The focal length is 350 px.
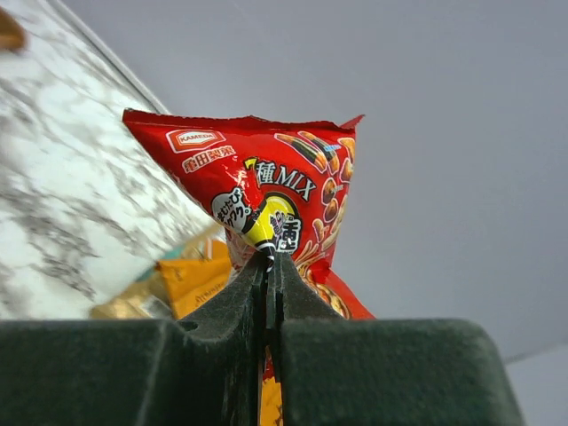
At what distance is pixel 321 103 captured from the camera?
0.57m

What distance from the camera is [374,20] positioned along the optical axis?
1.628 ft

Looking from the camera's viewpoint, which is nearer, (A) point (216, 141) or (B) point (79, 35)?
(A) point (216, 141)

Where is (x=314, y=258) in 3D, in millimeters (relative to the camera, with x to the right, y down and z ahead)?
(13, 20, 161)

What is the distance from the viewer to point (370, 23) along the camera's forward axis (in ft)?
1.64

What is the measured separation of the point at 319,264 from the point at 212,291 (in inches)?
10.63

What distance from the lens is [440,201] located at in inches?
22.55

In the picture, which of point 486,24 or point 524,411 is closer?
point 486,24

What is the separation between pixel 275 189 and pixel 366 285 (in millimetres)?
596

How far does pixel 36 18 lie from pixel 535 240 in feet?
2.94

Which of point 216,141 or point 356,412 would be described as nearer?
point 356,412

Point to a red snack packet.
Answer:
(266, 177)

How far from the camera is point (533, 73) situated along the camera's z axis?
0.46 m

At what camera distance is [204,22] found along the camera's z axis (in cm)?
58.4

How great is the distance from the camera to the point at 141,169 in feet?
1.79

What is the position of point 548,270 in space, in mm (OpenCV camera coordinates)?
(427, 90, 559)

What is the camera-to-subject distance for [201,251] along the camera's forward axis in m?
0.48

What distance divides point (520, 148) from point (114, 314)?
573 millimetres
